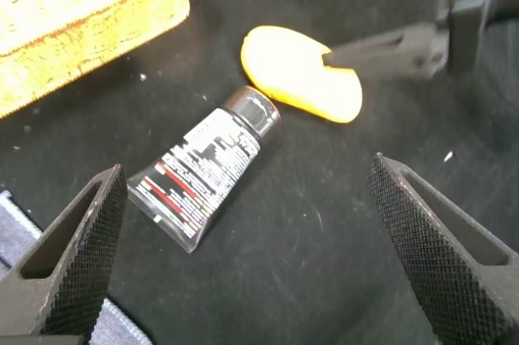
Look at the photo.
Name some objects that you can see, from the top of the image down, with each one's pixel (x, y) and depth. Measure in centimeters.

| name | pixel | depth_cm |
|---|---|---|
| yellow computer mouse | [287, 65] | 28.2 |
| black squeeze tube | [182, 192] | 25.5 |

